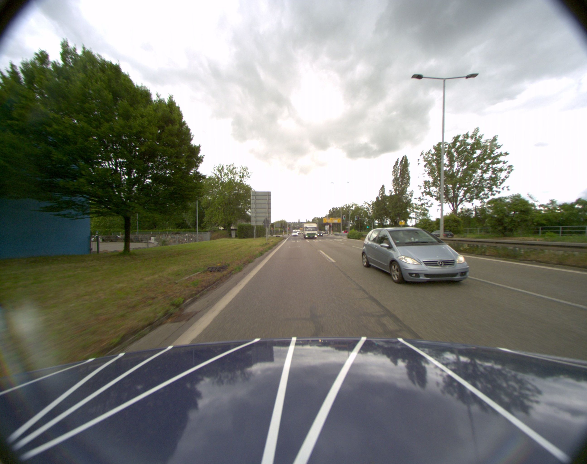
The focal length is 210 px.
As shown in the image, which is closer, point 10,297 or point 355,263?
point 10,297

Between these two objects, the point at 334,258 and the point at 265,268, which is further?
the point at 334,258

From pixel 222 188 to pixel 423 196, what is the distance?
136 ft

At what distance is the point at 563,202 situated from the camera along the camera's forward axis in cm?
2916

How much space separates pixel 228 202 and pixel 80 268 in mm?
36243

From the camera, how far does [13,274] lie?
7355 mm

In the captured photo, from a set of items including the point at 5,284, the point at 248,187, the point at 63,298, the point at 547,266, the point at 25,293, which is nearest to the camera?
the point at 63,298

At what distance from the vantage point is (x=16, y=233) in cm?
1115

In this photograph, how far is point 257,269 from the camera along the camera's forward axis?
367 inches

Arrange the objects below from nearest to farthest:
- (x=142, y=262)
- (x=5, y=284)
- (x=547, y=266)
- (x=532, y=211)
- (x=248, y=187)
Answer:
(x=5, y=284), (x=547, y=266), (x=142, y=262), (x=532, y=211), (x=248, y=187)

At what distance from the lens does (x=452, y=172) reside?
43.6m

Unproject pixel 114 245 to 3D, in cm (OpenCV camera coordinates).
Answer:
(-1440, 91, 1652)

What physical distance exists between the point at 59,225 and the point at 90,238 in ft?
7.03

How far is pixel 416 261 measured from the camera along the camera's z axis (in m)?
6.16

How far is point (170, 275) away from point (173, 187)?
6.53 metres

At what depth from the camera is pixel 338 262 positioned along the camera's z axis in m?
10.3

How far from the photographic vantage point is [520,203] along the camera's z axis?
24655mm

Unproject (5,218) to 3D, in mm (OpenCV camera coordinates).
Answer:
(-15045, -823, 10707)

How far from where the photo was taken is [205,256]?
1228cm

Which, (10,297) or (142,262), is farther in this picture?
(142,262)

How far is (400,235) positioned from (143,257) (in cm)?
1375

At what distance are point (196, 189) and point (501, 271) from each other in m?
14.8

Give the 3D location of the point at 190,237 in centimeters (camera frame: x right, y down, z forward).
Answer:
(-1635, 53, 3239)
